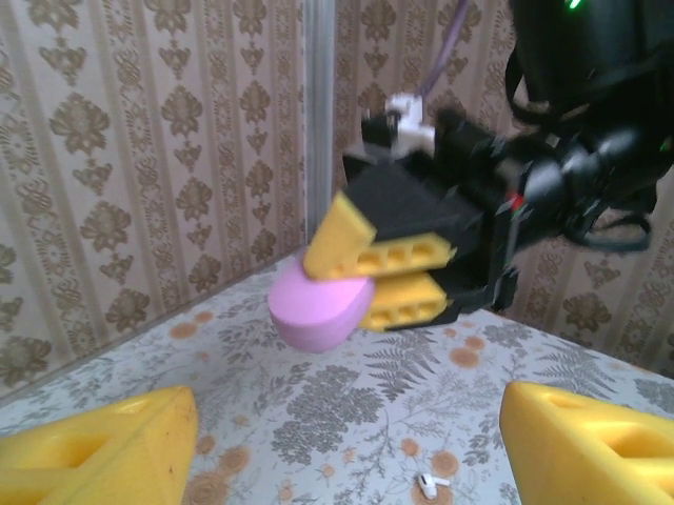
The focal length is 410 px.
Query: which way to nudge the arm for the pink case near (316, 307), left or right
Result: left
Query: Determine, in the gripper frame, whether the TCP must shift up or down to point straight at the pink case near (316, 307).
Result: down
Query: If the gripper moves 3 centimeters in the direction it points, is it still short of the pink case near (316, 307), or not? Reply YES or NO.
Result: YES
